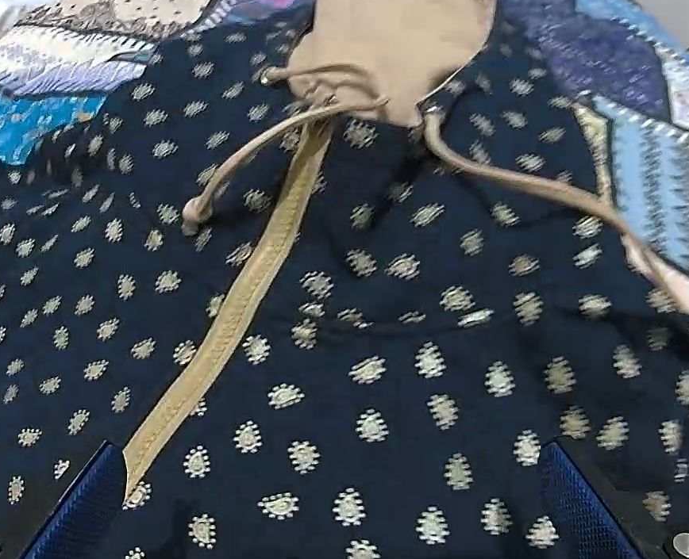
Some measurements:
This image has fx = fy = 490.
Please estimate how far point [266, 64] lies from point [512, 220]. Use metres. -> 0.164 metres
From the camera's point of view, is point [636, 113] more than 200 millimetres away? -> yes
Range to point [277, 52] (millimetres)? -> 262 millimetres
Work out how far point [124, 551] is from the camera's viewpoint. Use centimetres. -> 13.8 centimetres
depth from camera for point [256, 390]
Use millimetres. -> 179 millimetres
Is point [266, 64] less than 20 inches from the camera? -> yes
